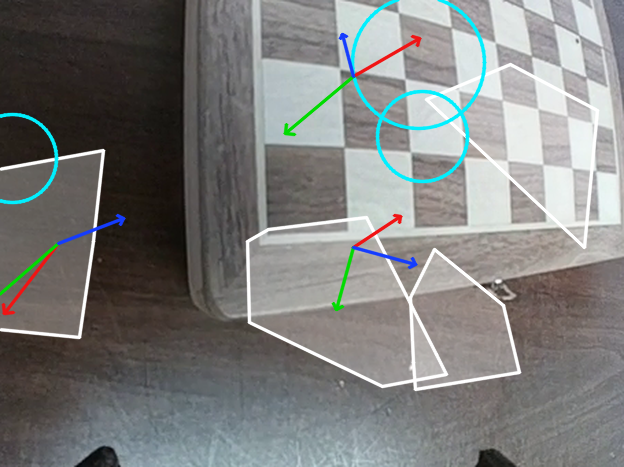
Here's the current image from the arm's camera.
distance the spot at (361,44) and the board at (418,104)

From the spot at (361,44) to the board at (418,104) it is 3.4 cm.

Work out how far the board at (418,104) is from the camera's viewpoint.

The range from the camera to the board at (418,104) is 18.0 cm.

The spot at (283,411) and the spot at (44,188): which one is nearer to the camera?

When the spot at (283,411) and the spot at (44,188) are compared by distance to the camera, the closer is the spot at (44,188).

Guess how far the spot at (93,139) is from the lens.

Along the camera's viewing axis, the spot at (93,139) is 14.7 cm out.

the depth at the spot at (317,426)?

Looking through the camera, the spot at (317,426) is about 18.6 cm away.

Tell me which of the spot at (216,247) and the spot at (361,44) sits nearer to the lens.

Between the spot at (361,44) and the spot at (216,247), the nearer to the camera turns out to be the spot at (216,247).

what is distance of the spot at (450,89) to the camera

In camera coordinates, the spot at (450,89) has a depth of 18.9 cm.

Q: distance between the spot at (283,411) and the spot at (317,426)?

The real-world distance between the spot at (283,411) and the spot at (317,426) is approximately 1.9 cm.

